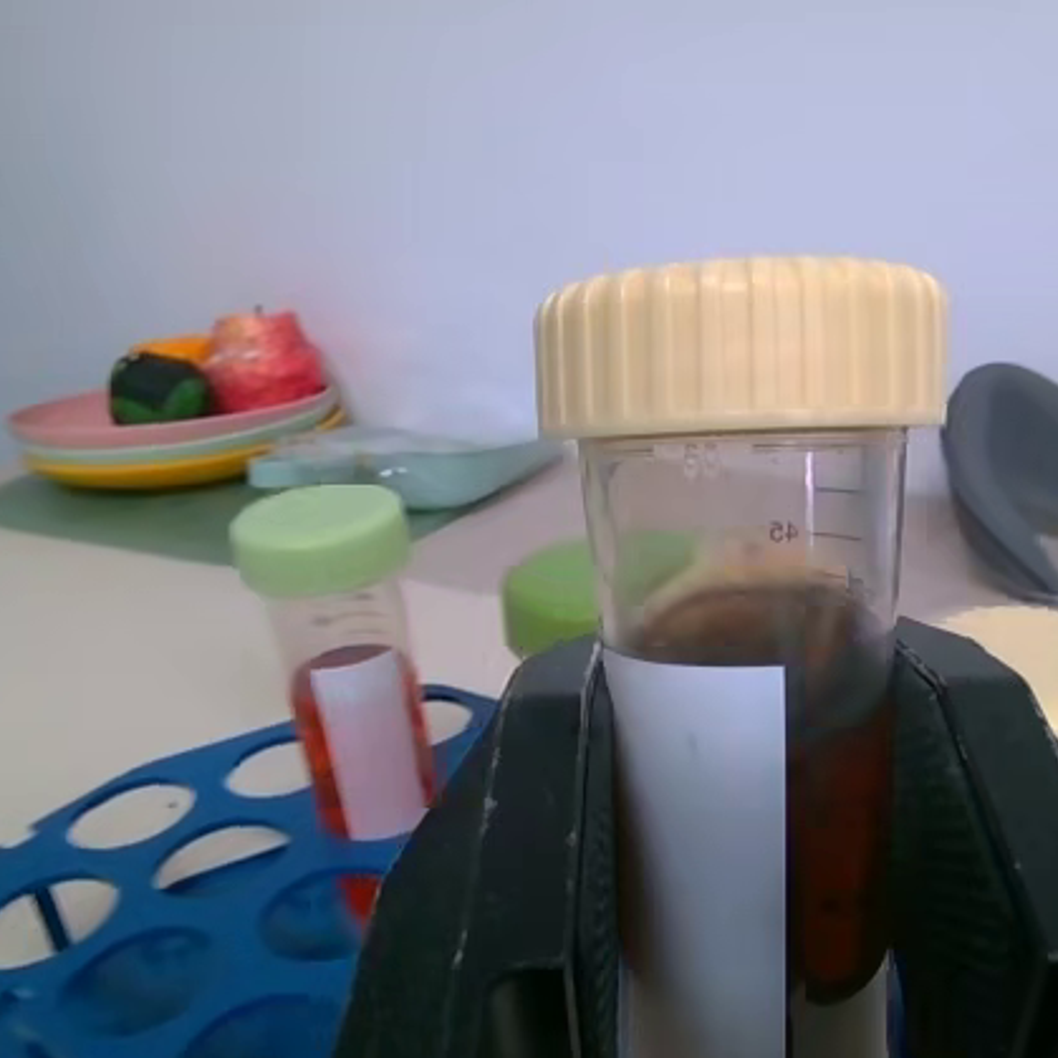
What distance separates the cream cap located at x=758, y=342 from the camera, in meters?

The depth of the cream cap located at x=758, y=342 is 0.068 m.

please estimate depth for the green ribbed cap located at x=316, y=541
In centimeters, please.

The camera is separated from the green ribbed cap located at x=316, y=541 by 19.3 cm.

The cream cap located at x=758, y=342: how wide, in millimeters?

The width of the cream cap located at x=758, y=342 is 12 mm.

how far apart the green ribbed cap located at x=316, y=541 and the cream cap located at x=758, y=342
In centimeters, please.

The direct distance between the green ribbed cap located at x=316, y=541 and the cream cap located at x=758, y=342 works out to 14.2 cm.

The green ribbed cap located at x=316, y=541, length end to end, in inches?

At its longest, the green ribbed cap located at x=316, y=541 measures roughly 1.3 in.

